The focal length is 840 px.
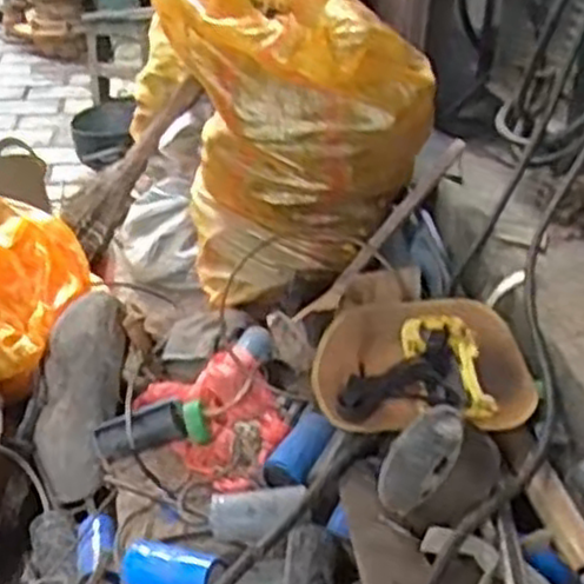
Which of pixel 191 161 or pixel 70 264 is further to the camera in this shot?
pixel 191 161

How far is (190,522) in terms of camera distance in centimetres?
94.9

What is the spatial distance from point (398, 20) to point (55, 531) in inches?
43.02

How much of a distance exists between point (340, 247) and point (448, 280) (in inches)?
7.14

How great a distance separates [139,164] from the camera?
5.214 ft

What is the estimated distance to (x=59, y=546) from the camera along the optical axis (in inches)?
40.44

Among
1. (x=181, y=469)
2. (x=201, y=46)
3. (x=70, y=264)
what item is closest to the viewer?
(x=181, y=469)

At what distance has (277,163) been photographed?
3.759 ft

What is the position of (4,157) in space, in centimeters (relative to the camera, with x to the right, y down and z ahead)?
(-51.0, -23.9, 146.4)

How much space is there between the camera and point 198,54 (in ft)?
3.700

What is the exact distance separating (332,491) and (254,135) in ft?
1.605

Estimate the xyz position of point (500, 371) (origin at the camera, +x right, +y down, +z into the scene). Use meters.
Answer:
(0.264, 0.101, 1.078)

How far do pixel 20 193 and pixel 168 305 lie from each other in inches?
14.51

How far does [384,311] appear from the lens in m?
1.060

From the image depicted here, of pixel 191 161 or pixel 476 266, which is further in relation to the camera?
pixel 191 161

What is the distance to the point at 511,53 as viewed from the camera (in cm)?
149.5

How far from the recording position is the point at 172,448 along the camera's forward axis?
1.047m

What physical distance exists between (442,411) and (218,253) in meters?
0.513

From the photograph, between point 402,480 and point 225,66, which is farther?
point 225,66

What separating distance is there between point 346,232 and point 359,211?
39 millimetres

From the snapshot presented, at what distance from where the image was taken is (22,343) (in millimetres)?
1173

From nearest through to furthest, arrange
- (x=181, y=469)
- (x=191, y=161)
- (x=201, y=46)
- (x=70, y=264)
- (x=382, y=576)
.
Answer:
1. (x=382, y=576)
2. (x=181, y=469)
3. (x=201, y=46)
4. (x=70, y=264)
5. (x=191, y=161)

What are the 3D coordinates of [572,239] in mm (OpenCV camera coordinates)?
(405, -75, 1238)
